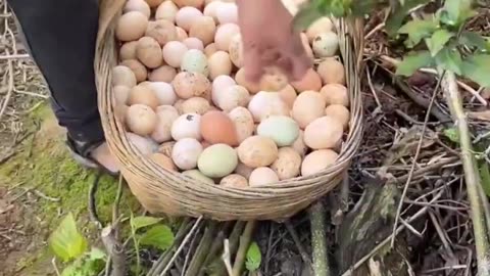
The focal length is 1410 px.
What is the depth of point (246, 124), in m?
1.99
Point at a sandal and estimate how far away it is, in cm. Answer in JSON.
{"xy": [86, 155], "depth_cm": 215.3}
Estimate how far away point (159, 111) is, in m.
2.02
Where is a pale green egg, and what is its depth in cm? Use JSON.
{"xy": [280, 130], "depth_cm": 197.9}
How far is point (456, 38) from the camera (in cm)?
143.6
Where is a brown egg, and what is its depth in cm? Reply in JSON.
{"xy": [257, 151], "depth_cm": 194.8}
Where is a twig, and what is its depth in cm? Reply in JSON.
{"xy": [413, 161], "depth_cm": 196.4}
